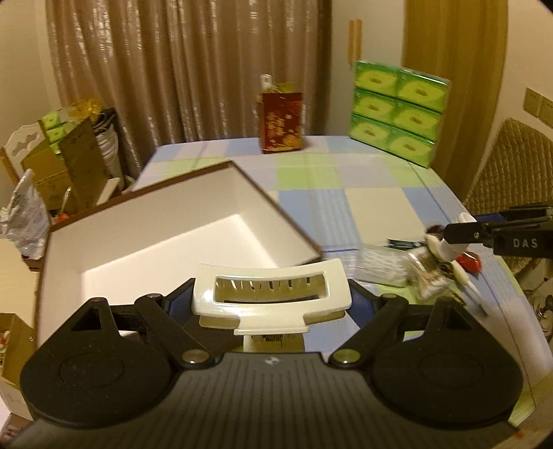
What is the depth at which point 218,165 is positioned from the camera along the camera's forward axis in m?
0.409

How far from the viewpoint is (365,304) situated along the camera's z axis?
11.2cm

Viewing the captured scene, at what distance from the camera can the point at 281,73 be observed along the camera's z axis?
1.345 metres

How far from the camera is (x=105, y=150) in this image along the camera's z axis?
1.242 m

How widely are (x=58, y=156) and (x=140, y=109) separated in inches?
29.19

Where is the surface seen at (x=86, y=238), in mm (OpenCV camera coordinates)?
(-305, 31, 344)

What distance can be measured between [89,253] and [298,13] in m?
1.486

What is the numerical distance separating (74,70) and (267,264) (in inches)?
74.33

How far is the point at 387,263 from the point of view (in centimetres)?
35.7

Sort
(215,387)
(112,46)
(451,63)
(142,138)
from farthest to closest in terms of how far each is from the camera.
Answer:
(142,138)
(112,46)
(451,63)
(215,387)

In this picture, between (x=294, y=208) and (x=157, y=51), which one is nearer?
(x=294, y=208)

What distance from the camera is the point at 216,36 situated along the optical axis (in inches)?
45.06

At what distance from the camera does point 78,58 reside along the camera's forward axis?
1.088 metres

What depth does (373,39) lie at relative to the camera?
2.380 feet

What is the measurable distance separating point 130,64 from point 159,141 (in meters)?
0.561

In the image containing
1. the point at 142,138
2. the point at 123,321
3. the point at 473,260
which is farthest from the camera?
the point at 142,138

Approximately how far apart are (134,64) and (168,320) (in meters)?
1.675

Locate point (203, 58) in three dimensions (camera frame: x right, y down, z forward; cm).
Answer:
(-40.2, -94.5, 126.1)

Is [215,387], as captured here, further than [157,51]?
No

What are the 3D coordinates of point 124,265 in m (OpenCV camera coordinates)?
(-0.255, 0.079, 0.389)

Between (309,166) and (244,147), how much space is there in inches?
8.13

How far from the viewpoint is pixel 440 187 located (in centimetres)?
54.6

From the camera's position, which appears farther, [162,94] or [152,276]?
[162,94]
